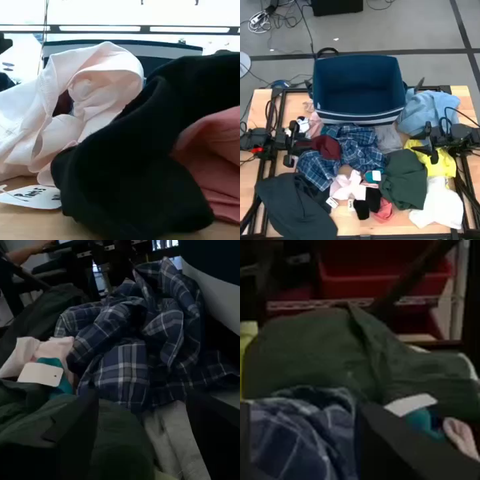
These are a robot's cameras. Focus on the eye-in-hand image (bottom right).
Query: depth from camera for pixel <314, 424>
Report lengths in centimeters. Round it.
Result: The depth is 31 cm.
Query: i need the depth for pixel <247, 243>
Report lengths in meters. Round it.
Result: The depth is 0.58 m.
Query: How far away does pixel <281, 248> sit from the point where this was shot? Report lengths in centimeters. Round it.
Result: It's roughly 57 cm from the lens.
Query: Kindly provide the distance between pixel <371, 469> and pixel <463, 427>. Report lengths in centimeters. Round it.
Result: ~32 cm
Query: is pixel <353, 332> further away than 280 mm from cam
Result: yes
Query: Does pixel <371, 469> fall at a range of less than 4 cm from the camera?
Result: no
